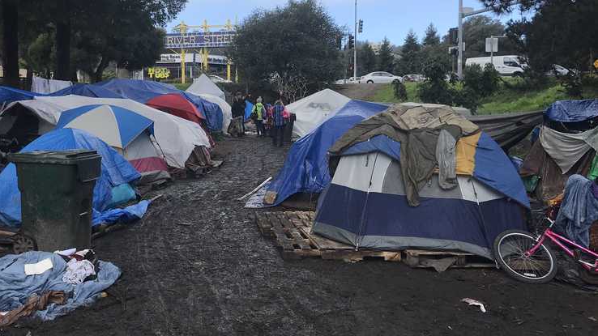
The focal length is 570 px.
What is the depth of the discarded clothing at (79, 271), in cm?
615.2
